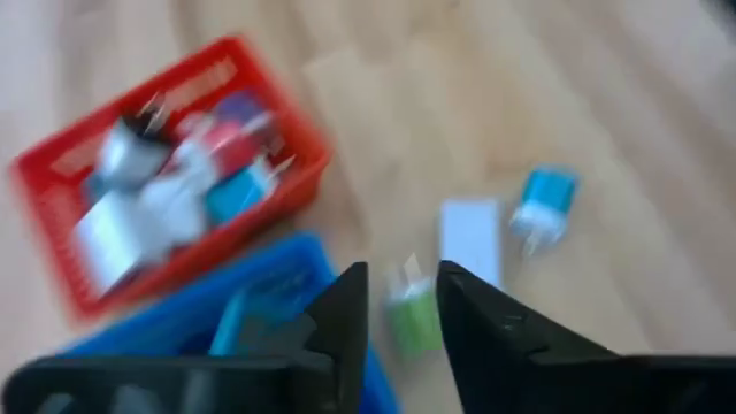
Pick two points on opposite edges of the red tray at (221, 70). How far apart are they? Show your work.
Actual size ≈ 15.1 cm
Edge pixels: (48, 250), (295, 108)
Size in the image = √((295 - 48)² + (250 - 108)²) = 285 px
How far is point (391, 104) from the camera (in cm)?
27.5
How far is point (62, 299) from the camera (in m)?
0.239
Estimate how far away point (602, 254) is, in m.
0.232
